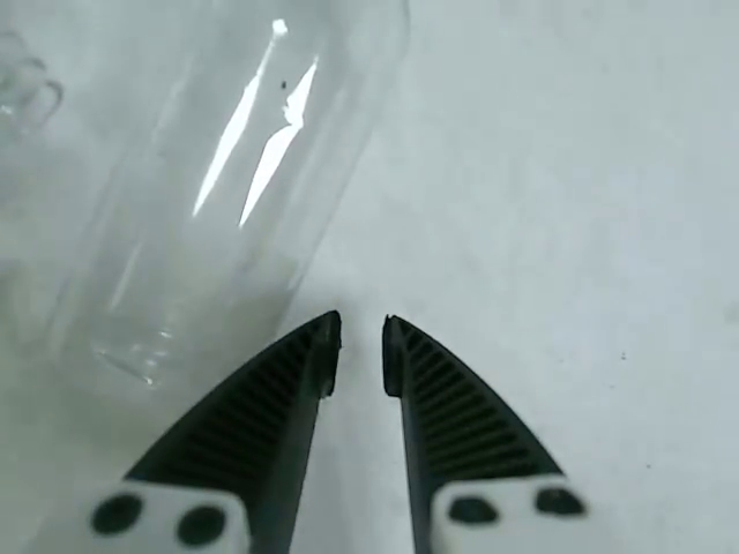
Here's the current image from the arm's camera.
Which has more distance from the camera: the point at (203,38) or the point at (575,354)? Reply in plain English.
=> Of the pair the point at (575,354) and the point at (203,38), the one farther out is the point at (575,354).
how far between the point at (440,446) and the point at (203,38)
Answer in cm. A rough figure will do. Reply in plain English.
=> Taking depth into account, the point at (440,446) and the point at (203,38) are 11 cm apart.
Compared with the point at (177,150), is the point at (656,353) farther from the camera?
=> yes
I'd like the distance from the camera to the point at (348,94). Answer in cm. A rough figure will do. Reply in plain English.
=> The distance from the camera to the point at (348,94) comes out to 14 cm.
Please tell me the depth of the point at (440,446) as seen from the camera. Answer in cm. A rough figure will do. Reply in plain English.
=> The point at (440,446) is at a depth of 9 cm.
